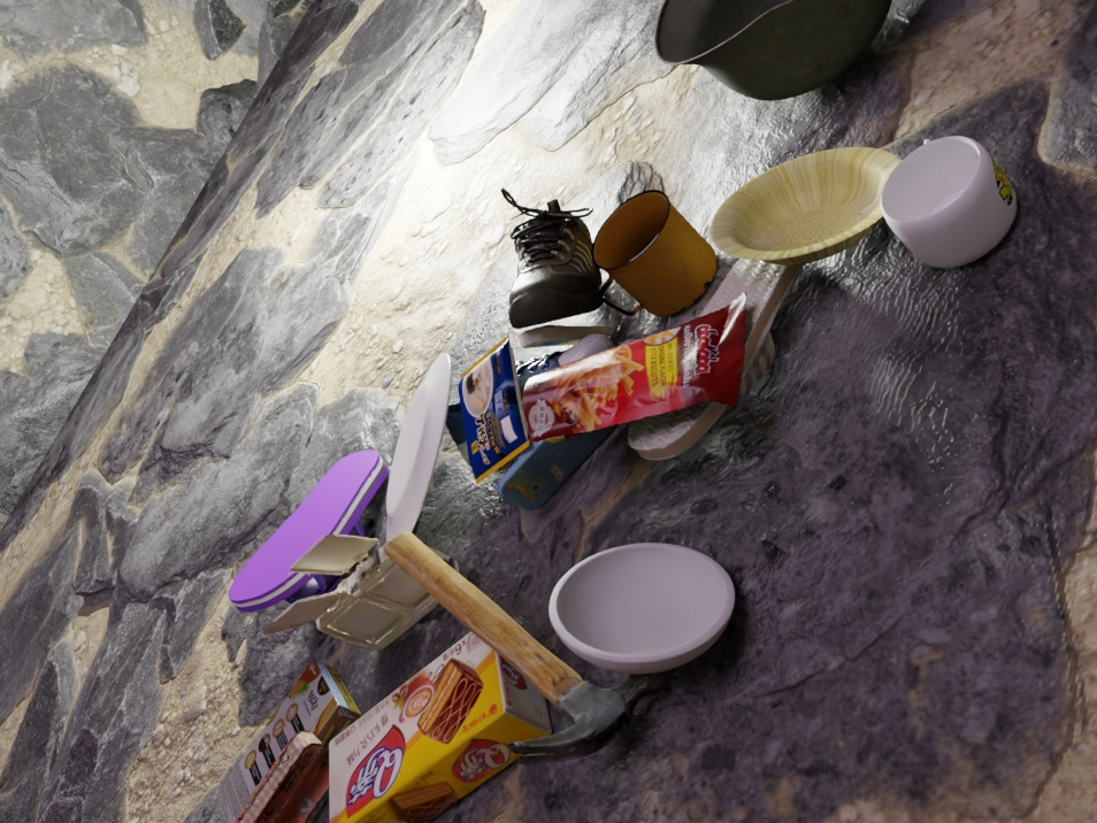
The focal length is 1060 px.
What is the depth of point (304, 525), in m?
1.267
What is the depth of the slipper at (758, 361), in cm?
98.7
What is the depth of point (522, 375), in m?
1.106
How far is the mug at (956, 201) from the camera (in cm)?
87.6
